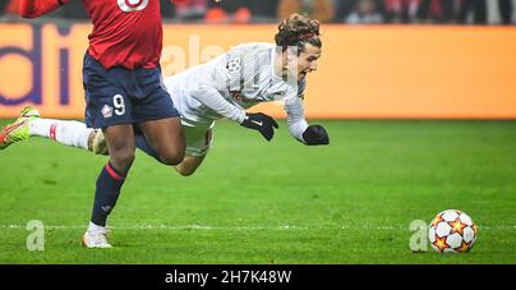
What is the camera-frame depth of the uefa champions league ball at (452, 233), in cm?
791.0
